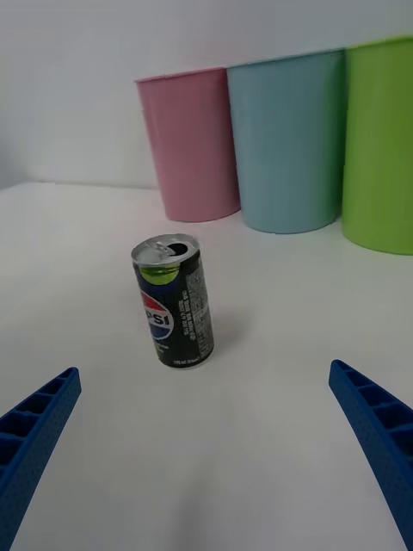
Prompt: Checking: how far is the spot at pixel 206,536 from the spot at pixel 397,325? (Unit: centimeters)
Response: 23.2

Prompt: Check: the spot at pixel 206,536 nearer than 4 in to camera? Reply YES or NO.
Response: NO

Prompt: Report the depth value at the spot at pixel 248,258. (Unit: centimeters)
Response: 44.9

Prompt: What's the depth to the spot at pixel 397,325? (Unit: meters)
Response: 0.301

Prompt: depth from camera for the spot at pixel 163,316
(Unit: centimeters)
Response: 26.0

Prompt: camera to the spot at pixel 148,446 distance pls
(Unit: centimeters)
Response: 23.2

